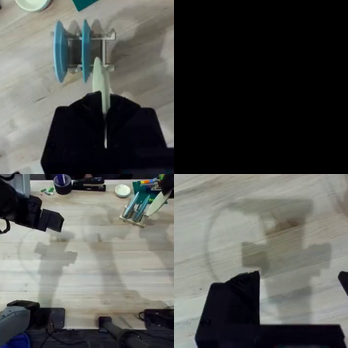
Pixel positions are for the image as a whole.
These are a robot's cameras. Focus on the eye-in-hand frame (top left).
Out of the spot at (121, 50) and the spot at (7, 75), which one is the farther away? Return JSON.
Answer:
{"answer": "spot at (7, 75)"}
Taking 91 centimetres as the threshold, is the spot at (4, 148) beyond it from the camera? Return JSON.
Answer:
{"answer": false}
Find the distance between the spot at (162, 53) and the camera. (in centimetres) Return JSON.
Answer:
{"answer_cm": 36.2}
what is distance of the spot at (75, 83) to the camera
(in centimetres) Return JSON.
Answer:
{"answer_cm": 41.5}
What's the distance to the spot at (111, 88) from the camera position, in centimetres? Return JSON.
Answer:
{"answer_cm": 39.9}
Less than 70 centimetres from the camera: is that where the spot at (125, 29) is? Return JSON.
Answer:
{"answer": true}
